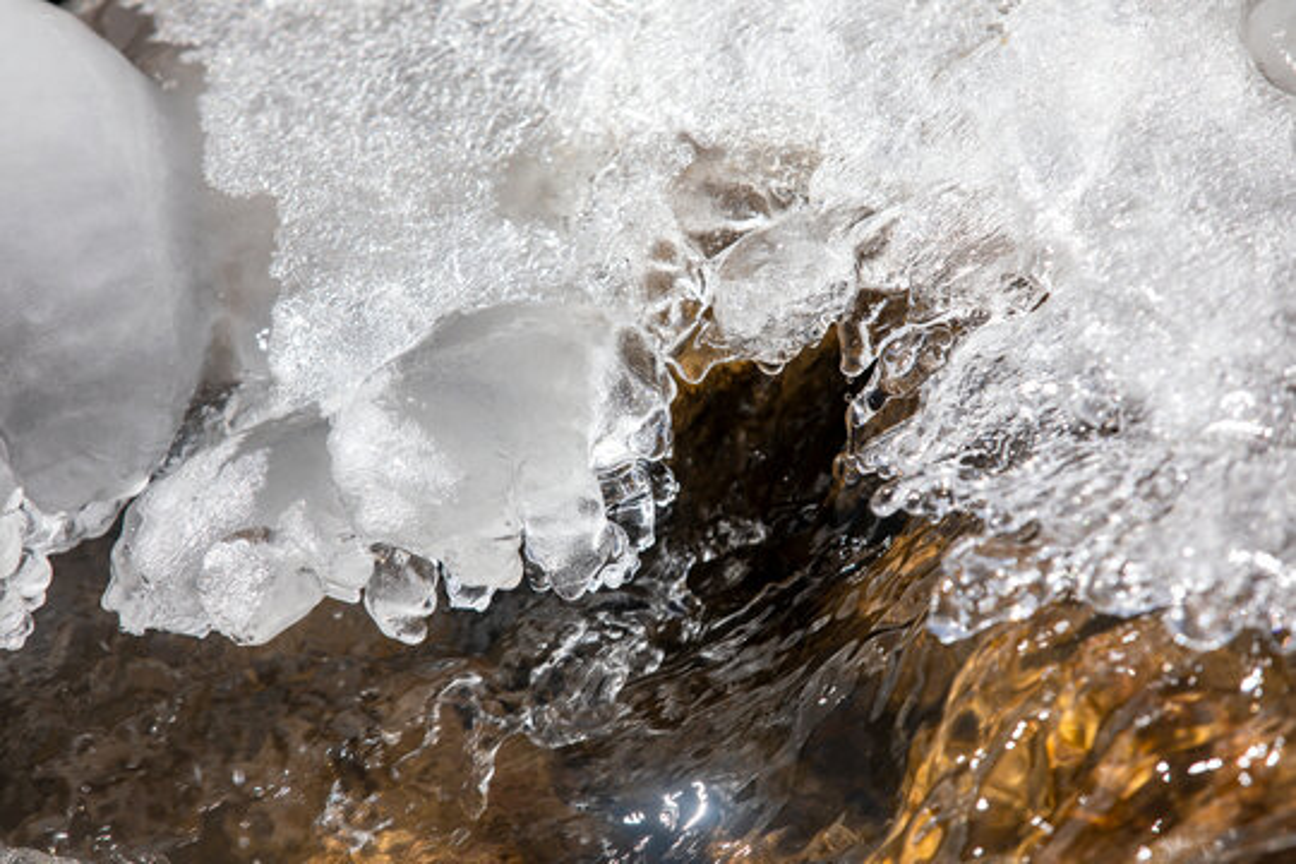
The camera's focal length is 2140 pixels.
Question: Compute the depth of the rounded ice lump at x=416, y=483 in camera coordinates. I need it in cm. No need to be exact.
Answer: I'd estimate 62 cm.

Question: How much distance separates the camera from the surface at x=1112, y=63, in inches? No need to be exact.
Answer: Looks like 25 in.

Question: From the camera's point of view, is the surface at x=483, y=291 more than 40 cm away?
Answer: Yes.

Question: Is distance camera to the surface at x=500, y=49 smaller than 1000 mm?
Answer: Yes.

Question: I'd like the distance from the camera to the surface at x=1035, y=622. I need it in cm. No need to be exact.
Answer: Somewhere near 56 cm.

